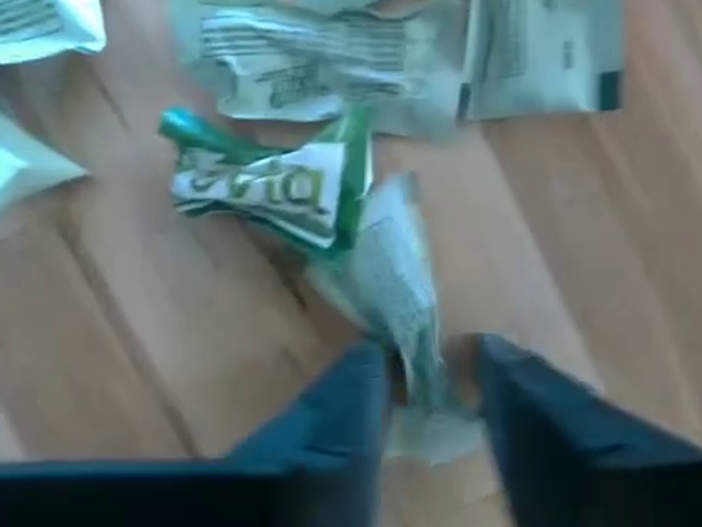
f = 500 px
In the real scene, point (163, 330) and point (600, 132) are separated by 0.106 meters, point to point.
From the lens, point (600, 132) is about 0.100 meters away.
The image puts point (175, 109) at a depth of 0.113 meters.
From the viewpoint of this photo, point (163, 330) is 0.120 meters away.
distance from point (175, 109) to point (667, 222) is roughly 0.107 meters
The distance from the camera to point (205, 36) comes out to 0.108 meters.
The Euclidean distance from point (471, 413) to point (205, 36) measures 0.099 meters.
